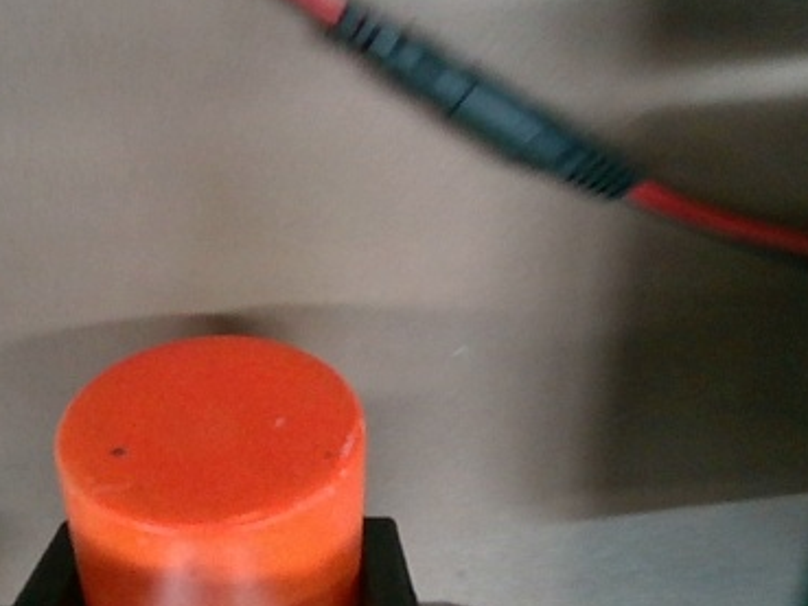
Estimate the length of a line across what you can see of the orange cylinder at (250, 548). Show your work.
Real span ≈ 4.4 cm
Opposite edges: (75, 548), (360, 548)
Span in pixels = 360 − 75 = 285 px
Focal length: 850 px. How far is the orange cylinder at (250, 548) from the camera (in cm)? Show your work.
Depth = focal length × real span ÷ span in pixels = 850 × 4.4 ÷ 285 = 13.1 cm
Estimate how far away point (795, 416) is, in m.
0.18
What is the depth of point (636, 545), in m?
0.20
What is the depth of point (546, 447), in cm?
18.1
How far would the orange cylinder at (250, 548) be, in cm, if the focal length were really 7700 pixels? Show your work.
Depth = focal length × real span ÷ span in pixels = 7700 × 4.4 ÷ 285 = 118.9 cm
